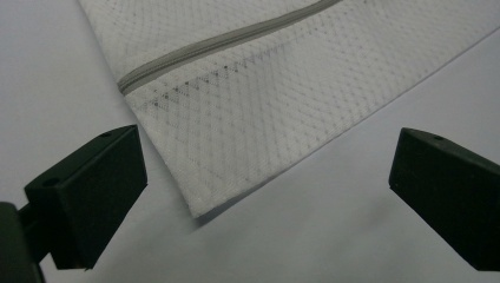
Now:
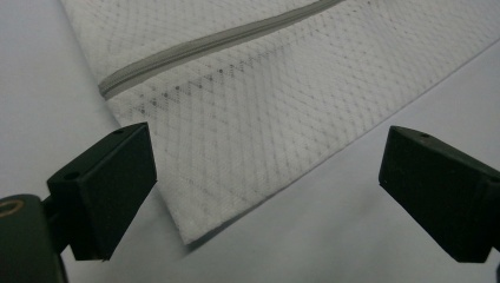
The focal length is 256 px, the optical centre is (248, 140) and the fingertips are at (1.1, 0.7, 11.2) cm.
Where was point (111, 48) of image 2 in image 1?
[128, 51]
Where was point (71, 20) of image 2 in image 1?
[94, 29]
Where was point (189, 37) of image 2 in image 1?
[197, 38]
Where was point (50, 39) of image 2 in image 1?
[76, 46]
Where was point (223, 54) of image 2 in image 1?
[228, 53]
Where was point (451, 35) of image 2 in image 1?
[446, 28]
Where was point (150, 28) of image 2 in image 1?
[162, 33]
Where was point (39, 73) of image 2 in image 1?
[67, 76]
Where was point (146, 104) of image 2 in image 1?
[159, 98]
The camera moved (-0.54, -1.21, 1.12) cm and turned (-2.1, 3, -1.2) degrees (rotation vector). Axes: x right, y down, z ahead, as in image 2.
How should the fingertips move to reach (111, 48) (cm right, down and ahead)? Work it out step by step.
Match in image 1: (128, 51)
Lens distortion: small
Corrected for the turn = (128, 51) rotated by (2.1, -3, 1.2) degrees = (111, 35)
Disparity in y = 35 - 48 = -13 px
Pixels from centre = 35 - 140 = -105 px
Depth = (focal length × move down - pixels from centre × move ahead) / disparity = (256 × (-1.21) - (-105) × 1.12) / (-13) = (-309.76 - (-117.6)) / (-13) = -192.16 / (-13) = 14.8 cm
Right of the camera = (x - centre x) × depth / focal length = (111 - 248) × 14.8 / 256 = -7.9 cm
Down from the camera = (y - centre y) × depth / focal length = (48 - 140) × 14.8 / 256 = -5.3 cm
From the fingertips = (right, down, depth) - fingertips = (-7.9, -5.3, 14.8) - (1.1, 0.7, 11.2) = (-9.0, -6.0, 3.6) cm
If I closed now, would that point be between the fingertips? no
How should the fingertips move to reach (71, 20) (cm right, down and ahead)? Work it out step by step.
Match in image 1: (94, 29)
Lens distortion: small
Corrected for the turn = (94, 29) rotated by (2.1, -3, 1.2) degrees = (75, 10)
Disparity in y = 10 - 20 = -10 px
Pixels from centre = 10 - 140 = -130 px
Depth = (focal length × move down - pixels from centre × move ahead) / disparity = (256 × (-1.21) - (-130) × 1.12) / (-10) = (-309.76 - (-145.6)) / (-10) = -164.16 / (-10) = 16.4 cm
Right of the camera ≈ -11.5 cm
Down from the camera ≈ -7.8 cm
From the fingertips = (right, down, depth) - fingertips = (-11.5, -7.8, 16.4) - (1.1, 0.7, 11.2) = (-12.6, -8.5, 5.2) cm
If I closed now, would that point be between the fingertips? no
